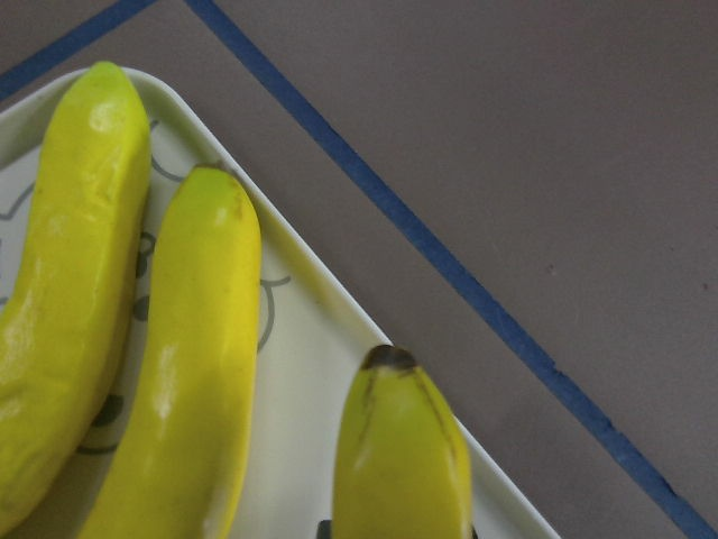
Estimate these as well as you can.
Need the closer of the surface at (217, 175) and the surface at (341, 57) to the camera. the surface at (217, 175)
Need the closer of the surface at (386, 504) and the surface at (114, 103) to the camera. the surface at (386, 504)
Camera distance of the surface at (481, 46)? I need it in mm. 244 mm
Measure the straight-line distance from the surface at (268, 49) to the surface at (481, 46). I need it in mm. 98 mm
depth from camera for the surface at (715, 134)
I need it in mm. 248 mm
Depth reading at the surface at (268, 49)? I need it in mm. 231 mm
